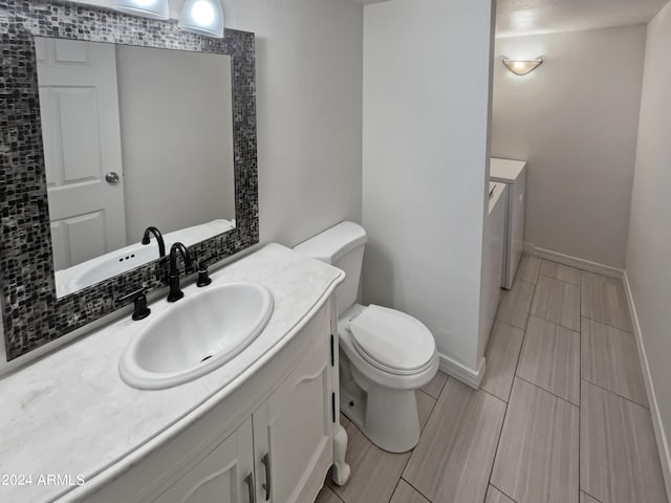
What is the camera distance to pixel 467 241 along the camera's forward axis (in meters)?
2.07

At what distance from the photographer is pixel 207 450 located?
0.91m

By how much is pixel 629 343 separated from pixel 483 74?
1998 millimetres

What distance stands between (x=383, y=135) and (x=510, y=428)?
1628 mm

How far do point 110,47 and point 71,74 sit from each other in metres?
0.14

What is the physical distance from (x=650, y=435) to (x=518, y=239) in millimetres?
1896

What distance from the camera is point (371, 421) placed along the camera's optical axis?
188 cm

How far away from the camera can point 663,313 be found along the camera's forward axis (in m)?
2.01

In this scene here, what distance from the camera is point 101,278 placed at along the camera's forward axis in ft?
3.81

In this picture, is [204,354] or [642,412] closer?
[204,354]

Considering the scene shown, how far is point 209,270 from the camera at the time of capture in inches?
59.8

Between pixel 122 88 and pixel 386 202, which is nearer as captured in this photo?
pixel 122 88

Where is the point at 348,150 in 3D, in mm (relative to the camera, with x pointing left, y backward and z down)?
(-72, -2203, -554)

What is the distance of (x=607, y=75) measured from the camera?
3.19 meters

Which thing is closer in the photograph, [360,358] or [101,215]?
[101,215]

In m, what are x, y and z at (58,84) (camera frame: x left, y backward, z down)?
(0.69, -1.00, -0.41)

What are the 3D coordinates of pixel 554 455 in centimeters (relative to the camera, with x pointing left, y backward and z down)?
(-97, -179, 90)

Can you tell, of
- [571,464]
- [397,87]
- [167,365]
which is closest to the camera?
[167,365]

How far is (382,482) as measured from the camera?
168cm

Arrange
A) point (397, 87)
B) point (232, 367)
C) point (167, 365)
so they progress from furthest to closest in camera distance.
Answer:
1. point (397, 87)
2. point (167, 365)
3. point (232, 367)

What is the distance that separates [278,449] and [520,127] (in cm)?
357

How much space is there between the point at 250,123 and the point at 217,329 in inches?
30.9

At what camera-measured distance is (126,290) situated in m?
1.21
